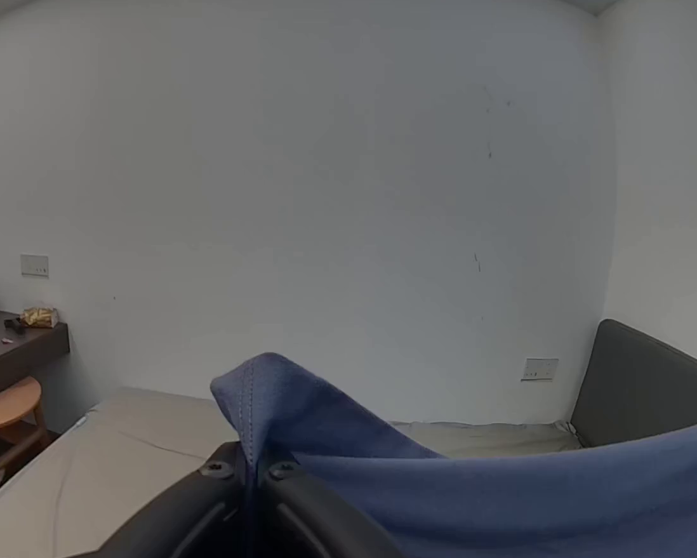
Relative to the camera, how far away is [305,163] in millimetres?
1186

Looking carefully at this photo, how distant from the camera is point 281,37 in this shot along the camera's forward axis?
110.7 cm

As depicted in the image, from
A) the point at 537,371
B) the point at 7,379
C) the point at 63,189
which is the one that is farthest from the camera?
the point at 537,371

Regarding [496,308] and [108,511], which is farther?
[496,308]

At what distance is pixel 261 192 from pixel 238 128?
0.244 m

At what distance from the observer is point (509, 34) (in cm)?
116.4

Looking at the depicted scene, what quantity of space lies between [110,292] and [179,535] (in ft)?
4.743

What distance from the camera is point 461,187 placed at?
1244 millimetres

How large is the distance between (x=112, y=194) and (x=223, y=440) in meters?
1.003

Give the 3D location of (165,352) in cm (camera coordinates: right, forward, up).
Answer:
(-69.8, 124.8, -28.7)

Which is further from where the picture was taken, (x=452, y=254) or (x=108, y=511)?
(x=452, y=254)

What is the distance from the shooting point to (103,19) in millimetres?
1009

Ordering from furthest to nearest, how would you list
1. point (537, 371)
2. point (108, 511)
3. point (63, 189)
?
point (537, 371)
point (63, 189)
point (108, 511)

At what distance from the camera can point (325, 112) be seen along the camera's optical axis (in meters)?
1.166

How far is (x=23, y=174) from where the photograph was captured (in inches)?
42.16

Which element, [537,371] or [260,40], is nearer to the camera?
[260,40]

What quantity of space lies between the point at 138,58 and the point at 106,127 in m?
0.308

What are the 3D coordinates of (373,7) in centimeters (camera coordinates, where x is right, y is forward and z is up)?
(15.8, 111.3, 99.7)

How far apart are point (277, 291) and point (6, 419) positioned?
1.022m

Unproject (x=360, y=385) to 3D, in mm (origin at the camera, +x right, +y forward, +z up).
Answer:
(54, 1326, -394)

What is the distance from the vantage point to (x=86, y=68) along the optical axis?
1.038m

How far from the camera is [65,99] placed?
41.21 inches

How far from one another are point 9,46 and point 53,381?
1.727m
